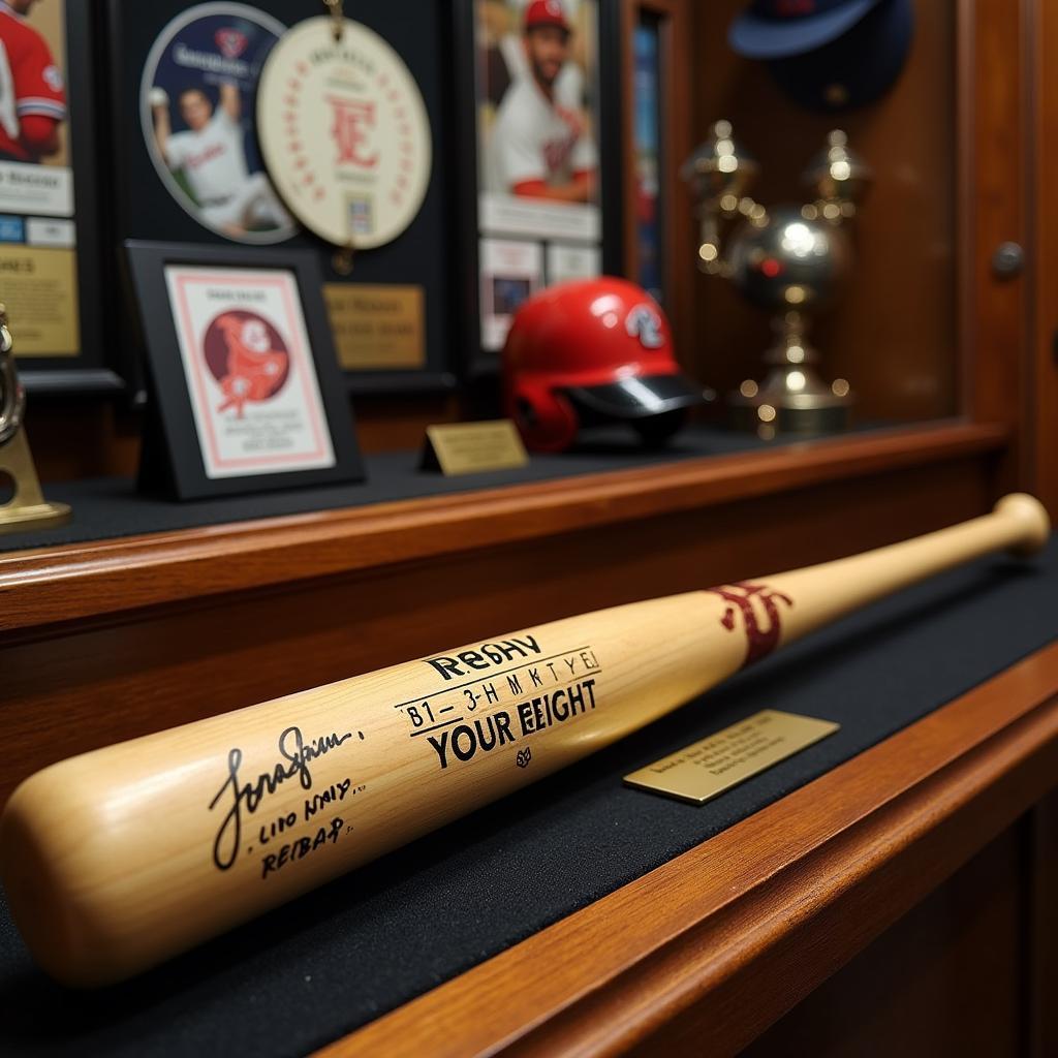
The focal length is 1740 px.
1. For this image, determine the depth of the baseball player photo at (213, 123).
Close to 1.43 m.
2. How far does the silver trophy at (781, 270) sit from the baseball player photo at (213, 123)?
I get 0.63 m.
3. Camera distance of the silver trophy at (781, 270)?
About 1.79 m from the camera.
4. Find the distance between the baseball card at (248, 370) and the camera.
The camera is 1.25 m from the baseball card at (248, 370).
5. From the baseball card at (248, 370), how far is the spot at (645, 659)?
That's roughly 0.41 m.
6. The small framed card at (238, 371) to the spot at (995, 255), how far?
Approximately 0.90 m.
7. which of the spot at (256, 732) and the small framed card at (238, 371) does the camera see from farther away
I think the small framed card at (238, 371).
